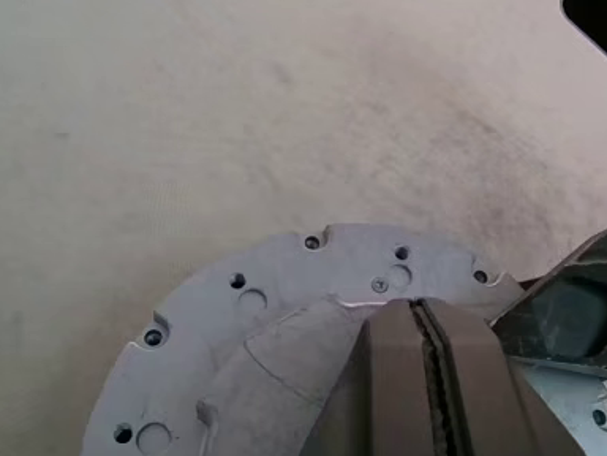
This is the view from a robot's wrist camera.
Find the distance between the spot at column 340, row 233 and the camera. Measure in mm. Answer in JSON. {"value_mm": 122}
If I drew a straight line from the spot at column 340, row 233 to the spot at column 206, row 110, how long would it be in mm? Answer in JSON. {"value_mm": 83}
Is the spot at column 579, row 149 or the spot at column 206, row 110 the nearer one? Answer in JSON. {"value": "spot at column 206, row 110"}
The spot at column 394, row 257 or the spot at column 313, row 193: which one is nearer the camera? Answer in JSON. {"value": "spot at column 394, row 257"}
I want to know how far the spot at column 576, row 390 is from the camera. Measure in mm. Answer in JSON. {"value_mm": 108}
